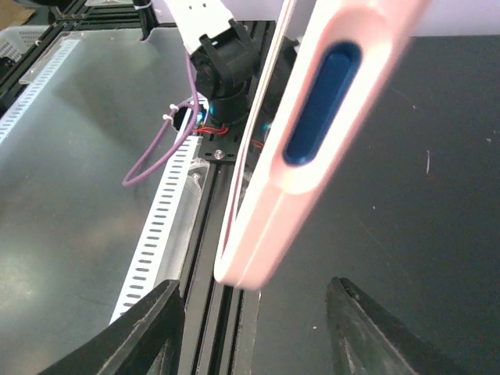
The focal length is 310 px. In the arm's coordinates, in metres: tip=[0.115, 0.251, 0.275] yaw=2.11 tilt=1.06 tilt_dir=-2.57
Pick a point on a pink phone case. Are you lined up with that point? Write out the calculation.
Pink phone case: pixel (285, 187)
Where the gripper would land if lowered vertically: (255, 294)
Offset right in the image ≈ 0.008 m
Offset up in the image ≈ 0.004 m
Image right, in the arm's axes = (cos(yaw), sin(yaw)) = (cos(2.11), sin(2.11)) = (-0.513, 0.858)
Image up, in the arm's axes = (-sin(yaw), cos(yaw)) = (-0.858, -0.513)
Move = offset right · image right + offset up · image up = 0.008 · (-0.513, 0.858) + 0.004 · (-0.858, -0.513) = (-0.008, 0.005) m
Goal = tip + move = (0.115, 0.251) + (-0.008, 0.005) = (0.107, 0.256) m
Length of the move = √((-0.008)² + 0.005²) = 0.009 m
Lined up (within 0.02 m)? 0.009 < 0.02, so yes
